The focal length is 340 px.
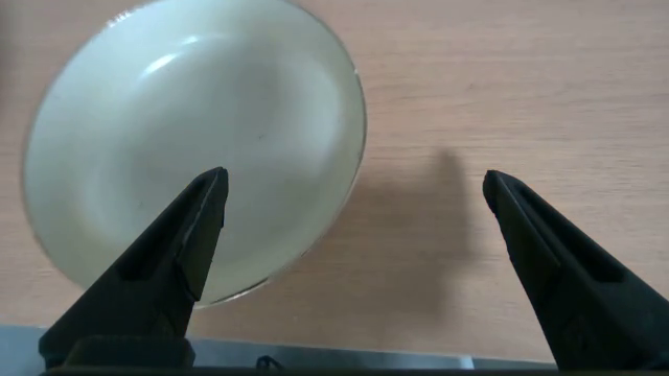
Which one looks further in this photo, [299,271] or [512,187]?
[299,271]

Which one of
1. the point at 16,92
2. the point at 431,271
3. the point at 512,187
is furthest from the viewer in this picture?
the point at 16,92

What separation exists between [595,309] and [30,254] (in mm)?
222

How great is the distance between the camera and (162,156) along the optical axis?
0.18 m

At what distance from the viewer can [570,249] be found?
0.275 feet

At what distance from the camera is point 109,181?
17.5cm

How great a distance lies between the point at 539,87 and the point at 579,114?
0.02m

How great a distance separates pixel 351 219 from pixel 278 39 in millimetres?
113

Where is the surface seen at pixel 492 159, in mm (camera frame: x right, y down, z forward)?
(76, -14, 164)

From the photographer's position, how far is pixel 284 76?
191mm

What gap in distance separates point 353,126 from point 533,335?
0.12 m

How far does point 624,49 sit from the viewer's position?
181 mm

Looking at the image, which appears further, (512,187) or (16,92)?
(16,92)

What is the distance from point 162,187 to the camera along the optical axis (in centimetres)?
17.2

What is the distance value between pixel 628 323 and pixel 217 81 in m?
0.20

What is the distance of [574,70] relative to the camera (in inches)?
7.04

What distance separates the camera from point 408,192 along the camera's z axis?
16.1 centimetres

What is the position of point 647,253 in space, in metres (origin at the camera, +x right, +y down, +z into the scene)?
(0.132, 0.028, 0.144)

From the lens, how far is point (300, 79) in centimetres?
18.9

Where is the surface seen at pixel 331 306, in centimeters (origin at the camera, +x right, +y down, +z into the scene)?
(-0.1, 5.1, 14.6)

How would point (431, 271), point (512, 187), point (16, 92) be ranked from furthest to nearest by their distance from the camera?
point (16, 92) > point (431, 271) > point (512, 187)

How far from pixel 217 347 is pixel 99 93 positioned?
0.480 ft
